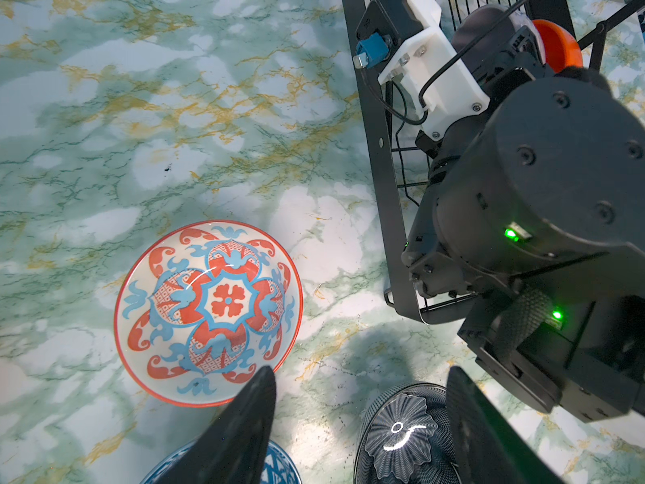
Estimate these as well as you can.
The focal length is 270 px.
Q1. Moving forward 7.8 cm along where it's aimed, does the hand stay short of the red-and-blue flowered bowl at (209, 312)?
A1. Yes

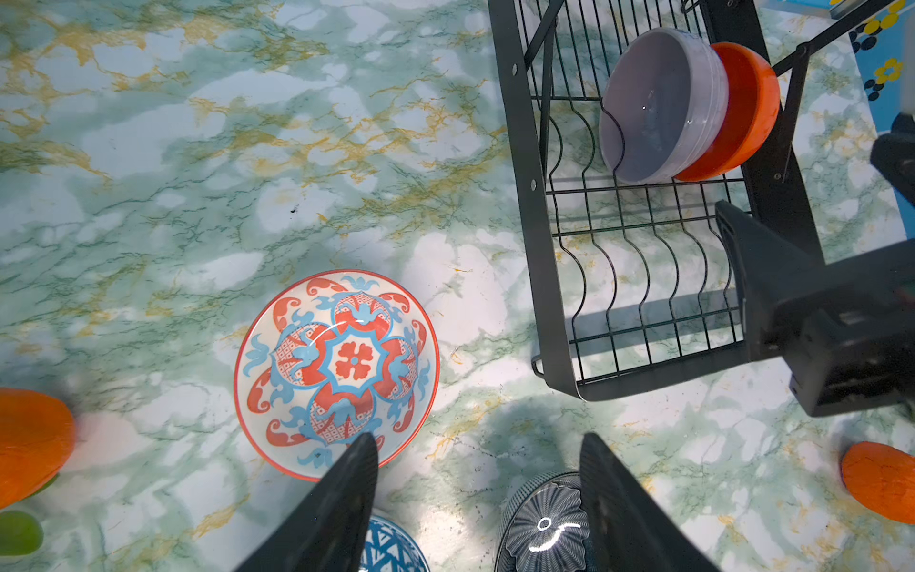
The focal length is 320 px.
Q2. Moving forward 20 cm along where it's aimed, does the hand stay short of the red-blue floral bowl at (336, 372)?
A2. No

